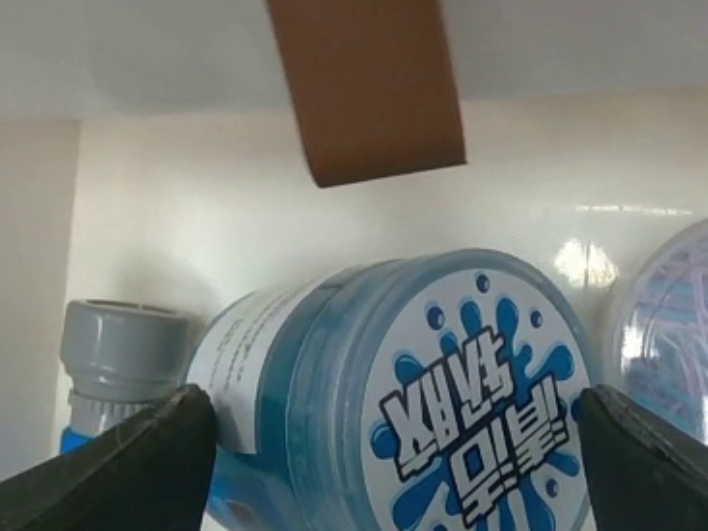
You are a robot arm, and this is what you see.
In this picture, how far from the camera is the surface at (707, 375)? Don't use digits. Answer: fifteen centimetres
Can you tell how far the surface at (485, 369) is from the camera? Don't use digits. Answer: thirteen centimetres
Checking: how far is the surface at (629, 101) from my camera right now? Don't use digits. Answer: twenty centimetres
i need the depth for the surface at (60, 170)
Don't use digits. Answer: twenty-three centimetres
